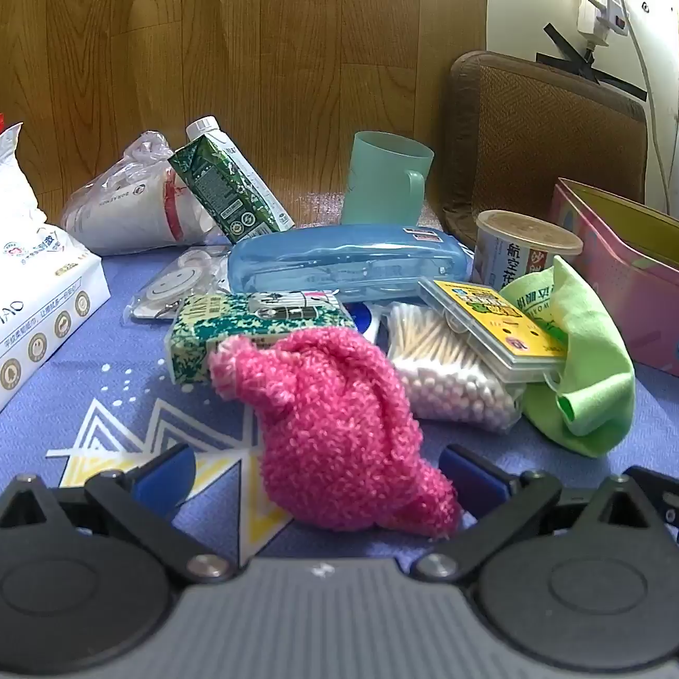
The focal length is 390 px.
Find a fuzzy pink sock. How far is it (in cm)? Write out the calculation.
Location: (339, 418)
Endpoints: (261, 475), (409, 402)
Size in pixels = √((409 - 261)² + (475 - 402)²) = 165 px
Physical size ≈ 4.7 cm
Depth = focal length · physical size / size in pixels = 390 · 4.7 / 165 = 11.1 cm
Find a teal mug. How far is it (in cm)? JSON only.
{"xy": [389, 177], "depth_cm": 31.9}
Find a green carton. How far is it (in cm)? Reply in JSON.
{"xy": [230, 183], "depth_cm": 29.3}
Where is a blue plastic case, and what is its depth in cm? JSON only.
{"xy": [344, 261], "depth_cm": 21.3}
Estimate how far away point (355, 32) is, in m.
0.32
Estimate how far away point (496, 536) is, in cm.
6.6
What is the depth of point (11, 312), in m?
0.16
